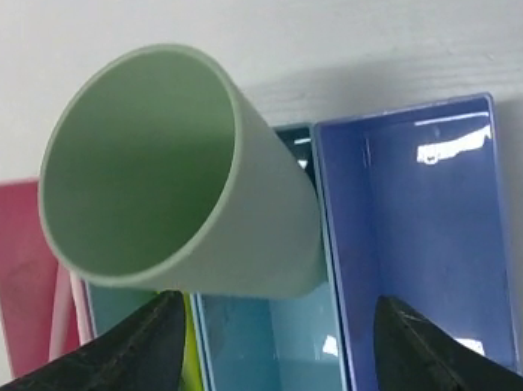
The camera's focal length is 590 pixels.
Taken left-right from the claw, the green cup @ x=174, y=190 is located 48 mm left.
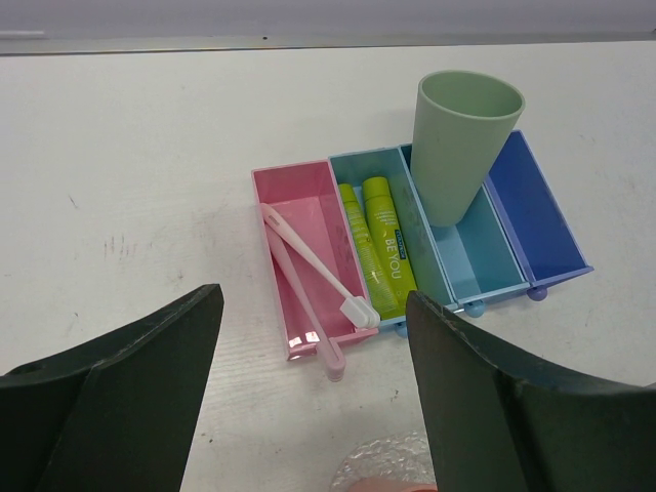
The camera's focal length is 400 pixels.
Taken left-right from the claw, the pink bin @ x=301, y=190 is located 23 mm left.
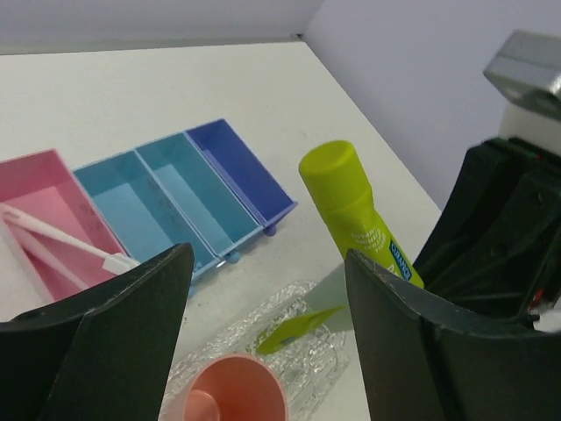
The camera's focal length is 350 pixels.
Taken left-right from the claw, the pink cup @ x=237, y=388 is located 34 mm left.
